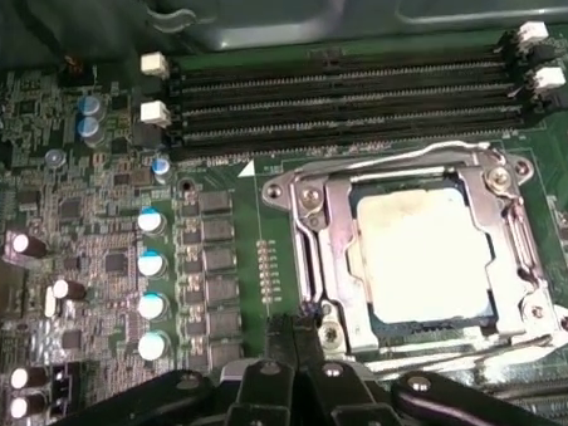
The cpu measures 1.9 inches across.
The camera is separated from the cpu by 6.7 inches.
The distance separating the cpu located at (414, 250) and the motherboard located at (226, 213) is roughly 2.6 inches.
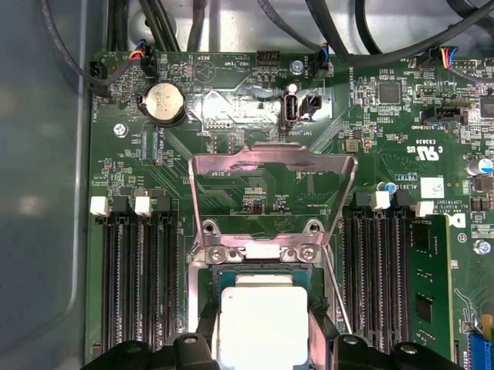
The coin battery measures 0.9 inches across.
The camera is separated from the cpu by 5.7 inches.
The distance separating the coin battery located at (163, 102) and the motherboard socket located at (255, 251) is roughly 3.6 inches.
